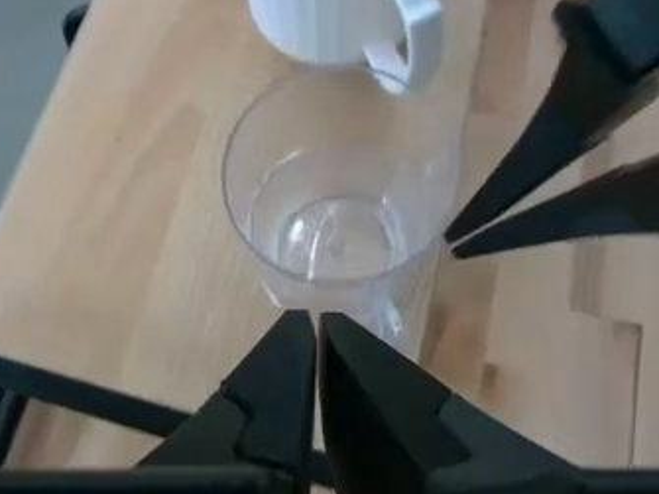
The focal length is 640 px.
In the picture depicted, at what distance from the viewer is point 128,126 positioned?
292 mm

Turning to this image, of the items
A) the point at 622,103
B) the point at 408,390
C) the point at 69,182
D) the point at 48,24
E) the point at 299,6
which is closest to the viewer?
the point at 408,390

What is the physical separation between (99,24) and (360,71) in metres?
0.136

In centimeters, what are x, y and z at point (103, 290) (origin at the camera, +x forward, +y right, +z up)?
(26.6, -9.8, -1.9)

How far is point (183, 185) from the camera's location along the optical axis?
0.282 meters

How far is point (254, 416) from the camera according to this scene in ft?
0.224

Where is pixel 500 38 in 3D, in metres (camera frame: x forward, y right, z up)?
(0.482, 0.125, 0.154)

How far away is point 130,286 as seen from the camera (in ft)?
0.875

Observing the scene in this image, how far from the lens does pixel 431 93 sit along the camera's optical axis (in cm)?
29.7

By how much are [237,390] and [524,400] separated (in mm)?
353

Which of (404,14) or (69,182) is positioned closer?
(404,14)

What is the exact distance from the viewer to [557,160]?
0.181 meters

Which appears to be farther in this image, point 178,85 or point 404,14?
point 178,85

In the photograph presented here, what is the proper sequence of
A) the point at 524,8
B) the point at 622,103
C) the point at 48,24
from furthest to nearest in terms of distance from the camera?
the point at 48,24 > the point at 524,8 > the point at 622,103

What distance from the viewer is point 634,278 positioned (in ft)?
1.381

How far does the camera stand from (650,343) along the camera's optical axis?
0.407m

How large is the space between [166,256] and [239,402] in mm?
209

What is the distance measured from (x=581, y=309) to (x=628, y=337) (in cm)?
3.0

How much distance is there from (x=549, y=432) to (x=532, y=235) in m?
0.240

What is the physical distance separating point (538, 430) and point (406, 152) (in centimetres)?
20.2

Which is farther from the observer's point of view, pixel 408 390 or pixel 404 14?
pixel 404 14

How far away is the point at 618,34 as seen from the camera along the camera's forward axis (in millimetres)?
155

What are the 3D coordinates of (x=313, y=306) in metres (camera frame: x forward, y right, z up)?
(0.264, -0.007, -0.024)
